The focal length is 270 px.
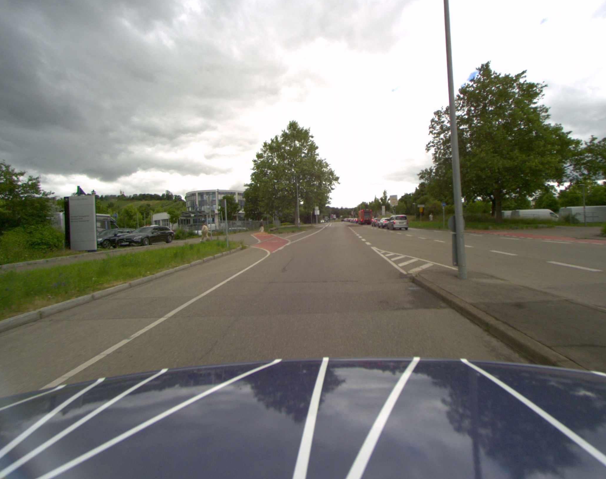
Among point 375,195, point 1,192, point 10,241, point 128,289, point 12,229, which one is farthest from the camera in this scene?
point 375,195

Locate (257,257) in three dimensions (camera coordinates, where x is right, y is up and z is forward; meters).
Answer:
(-2.14, -0.84, 13.52)

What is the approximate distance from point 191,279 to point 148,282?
3.71 ft

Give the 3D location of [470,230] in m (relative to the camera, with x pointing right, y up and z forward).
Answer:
(16.53, 0.82, 24.97)

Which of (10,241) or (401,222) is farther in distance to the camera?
(401,222)

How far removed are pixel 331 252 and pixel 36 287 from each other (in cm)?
1064

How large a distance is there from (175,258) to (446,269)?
10138 millimetres

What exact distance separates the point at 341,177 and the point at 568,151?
3155 centimetres

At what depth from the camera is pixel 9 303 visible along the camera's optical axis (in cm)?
543

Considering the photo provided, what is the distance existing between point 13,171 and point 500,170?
1337 inches

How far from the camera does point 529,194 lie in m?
28.5

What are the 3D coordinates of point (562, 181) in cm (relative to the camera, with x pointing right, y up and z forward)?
(2597, 573, 2424)

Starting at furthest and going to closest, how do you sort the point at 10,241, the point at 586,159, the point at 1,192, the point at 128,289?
the point at 586,159 → the point at 1,192 → the point at 10,241 → the point at 128,289

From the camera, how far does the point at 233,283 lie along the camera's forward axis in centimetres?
781

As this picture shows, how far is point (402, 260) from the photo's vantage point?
10368 millimetres

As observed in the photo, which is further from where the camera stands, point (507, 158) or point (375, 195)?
point (375, 195)

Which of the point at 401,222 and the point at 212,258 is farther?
the point at 401,222

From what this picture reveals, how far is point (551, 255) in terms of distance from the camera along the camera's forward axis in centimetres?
972

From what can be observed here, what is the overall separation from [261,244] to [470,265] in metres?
15.0

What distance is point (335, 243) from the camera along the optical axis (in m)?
19.1

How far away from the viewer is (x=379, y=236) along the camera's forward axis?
23.5 m

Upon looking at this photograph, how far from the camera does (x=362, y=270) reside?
8.93 meters

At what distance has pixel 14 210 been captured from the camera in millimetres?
14300
